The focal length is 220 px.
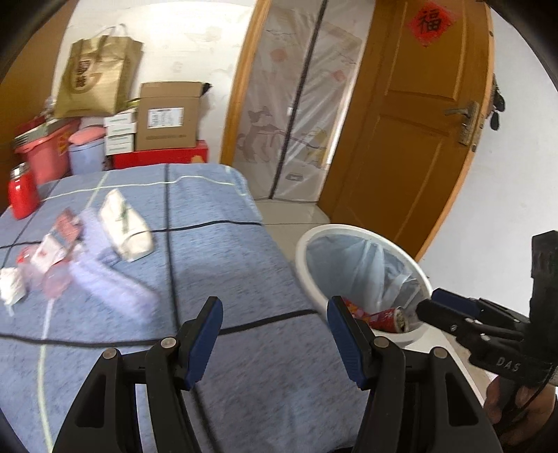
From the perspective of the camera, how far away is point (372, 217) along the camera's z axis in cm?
100.8

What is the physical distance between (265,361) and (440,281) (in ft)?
3.889

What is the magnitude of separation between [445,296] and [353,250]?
0.236 meters

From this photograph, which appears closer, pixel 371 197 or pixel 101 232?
pixel 101 232

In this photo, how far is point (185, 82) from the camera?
54.6 centimetres

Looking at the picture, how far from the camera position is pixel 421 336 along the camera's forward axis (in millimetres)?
205

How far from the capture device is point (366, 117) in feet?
3.507

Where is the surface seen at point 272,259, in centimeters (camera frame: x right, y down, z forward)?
(-0.5, 2.0, 26.9)

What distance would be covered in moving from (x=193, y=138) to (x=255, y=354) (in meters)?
0.798

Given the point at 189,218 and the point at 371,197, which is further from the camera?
the point at 371,197

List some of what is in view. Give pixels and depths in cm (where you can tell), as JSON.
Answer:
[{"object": "white tissue pack", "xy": [126, 227], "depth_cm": 20.4}, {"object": "blue checked tablecloth", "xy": [216, 251], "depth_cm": 25.3}, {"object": "red jar", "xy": [23, 192]}, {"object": "gold paper bag", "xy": [96, 82]}, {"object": "crumpled white tissue", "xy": [12, 288]}]

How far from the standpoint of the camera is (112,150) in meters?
0.566

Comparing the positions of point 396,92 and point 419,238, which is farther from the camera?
point 396,92

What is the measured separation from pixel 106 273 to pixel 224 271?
0.128 m

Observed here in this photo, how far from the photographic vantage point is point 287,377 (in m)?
0.150

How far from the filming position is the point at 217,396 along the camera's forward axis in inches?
4.94

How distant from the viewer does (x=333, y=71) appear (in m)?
1.030

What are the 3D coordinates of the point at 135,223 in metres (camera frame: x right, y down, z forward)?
(-0.160, -0.022, 0.204)
